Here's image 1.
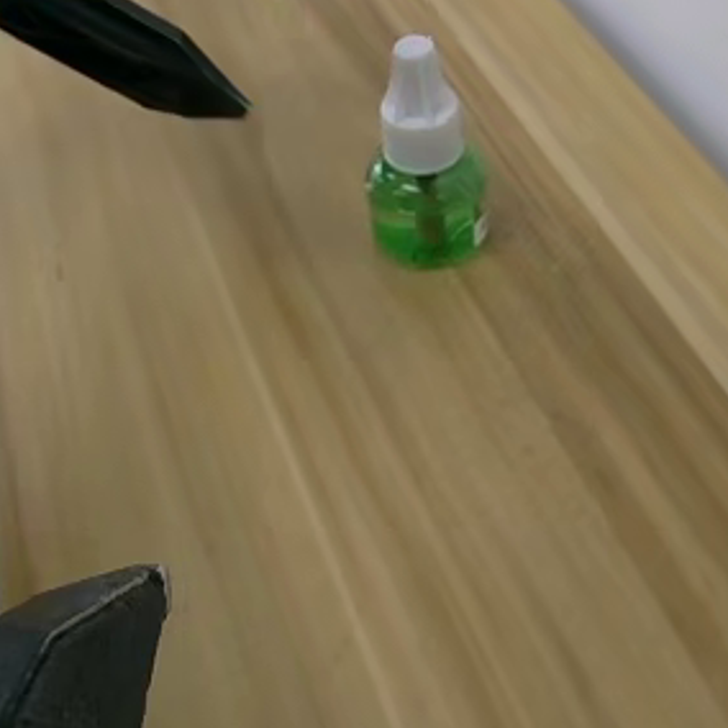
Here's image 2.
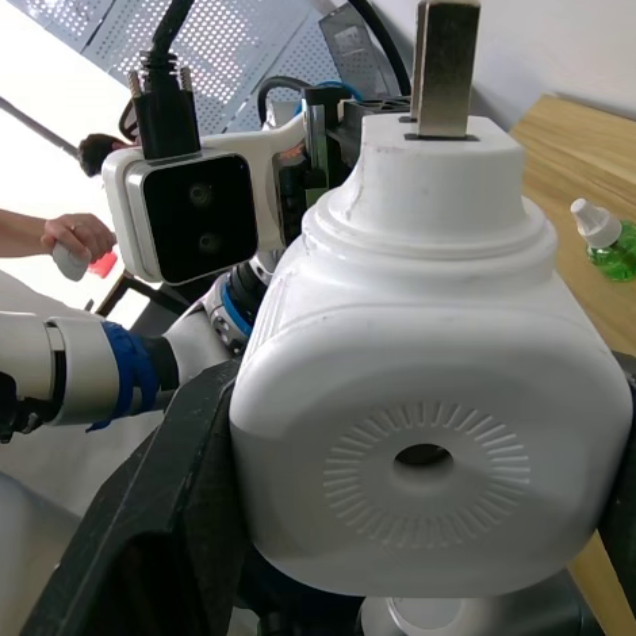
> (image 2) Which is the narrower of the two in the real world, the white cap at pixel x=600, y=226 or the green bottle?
the white cap
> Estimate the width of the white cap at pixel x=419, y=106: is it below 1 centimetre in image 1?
no
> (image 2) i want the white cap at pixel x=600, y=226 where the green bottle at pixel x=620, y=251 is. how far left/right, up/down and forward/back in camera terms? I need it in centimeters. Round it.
2 centimetres to the right / 2 centimetres down / 1 centimetre forward
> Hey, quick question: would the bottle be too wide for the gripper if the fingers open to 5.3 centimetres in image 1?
no
